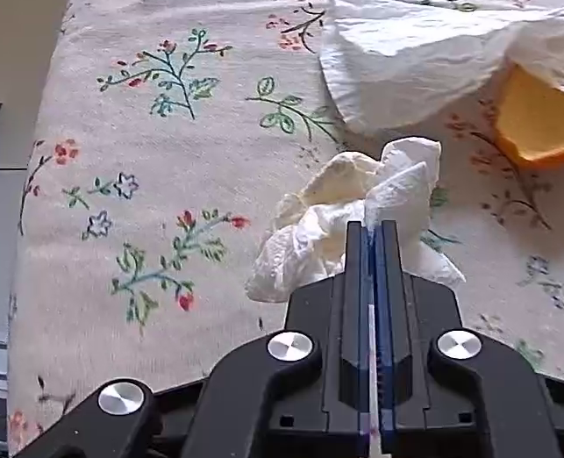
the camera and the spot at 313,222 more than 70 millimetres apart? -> yes
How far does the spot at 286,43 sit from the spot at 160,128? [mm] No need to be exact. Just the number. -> 67
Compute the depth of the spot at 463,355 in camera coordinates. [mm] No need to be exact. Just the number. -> 78
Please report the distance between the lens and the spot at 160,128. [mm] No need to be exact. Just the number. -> 206
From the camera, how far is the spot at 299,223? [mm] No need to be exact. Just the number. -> 136
